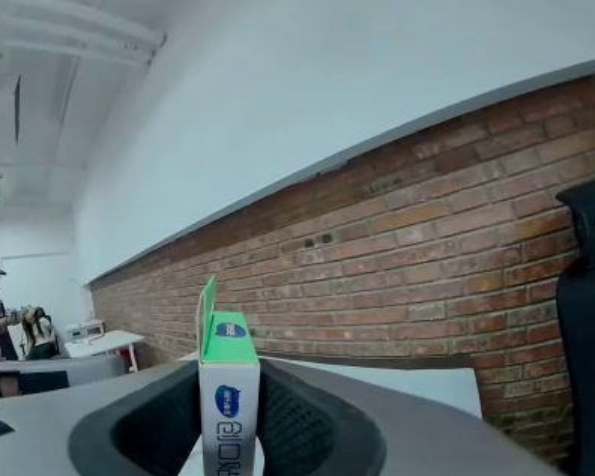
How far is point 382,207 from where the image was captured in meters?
0.730

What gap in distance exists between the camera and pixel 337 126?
641mm

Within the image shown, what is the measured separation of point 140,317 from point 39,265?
2989mm

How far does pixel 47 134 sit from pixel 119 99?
3.789ft

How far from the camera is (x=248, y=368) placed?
8.2cm

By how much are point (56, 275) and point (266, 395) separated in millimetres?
4796

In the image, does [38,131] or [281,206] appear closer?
[281,206]

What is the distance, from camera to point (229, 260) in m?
1.062

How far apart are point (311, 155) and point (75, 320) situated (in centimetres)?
466.8

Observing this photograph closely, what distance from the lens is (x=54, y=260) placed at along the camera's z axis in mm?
2503

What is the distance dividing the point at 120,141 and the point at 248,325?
1.789 m

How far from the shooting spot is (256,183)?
2.593ft

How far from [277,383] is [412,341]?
2.506 feet

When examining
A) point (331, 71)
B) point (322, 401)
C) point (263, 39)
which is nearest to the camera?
point (322, 401)

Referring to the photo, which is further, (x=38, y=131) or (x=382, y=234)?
(x=38, y=131)

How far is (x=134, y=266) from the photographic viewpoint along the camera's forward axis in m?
1.669

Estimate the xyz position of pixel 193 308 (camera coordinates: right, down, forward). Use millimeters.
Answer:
(-618, 434, 1231)

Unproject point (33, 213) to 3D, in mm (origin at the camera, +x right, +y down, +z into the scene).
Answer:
(-4504, -514, 2262)

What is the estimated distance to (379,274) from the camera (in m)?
0.740

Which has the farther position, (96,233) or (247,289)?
(96,233)

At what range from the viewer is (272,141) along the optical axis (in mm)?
747

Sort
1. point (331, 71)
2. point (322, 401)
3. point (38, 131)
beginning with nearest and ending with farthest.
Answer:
point (322, 401) → point (331, 71) → point (38, 131)

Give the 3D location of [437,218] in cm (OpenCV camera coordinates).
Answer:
(41.2, -5.8, 65.2)
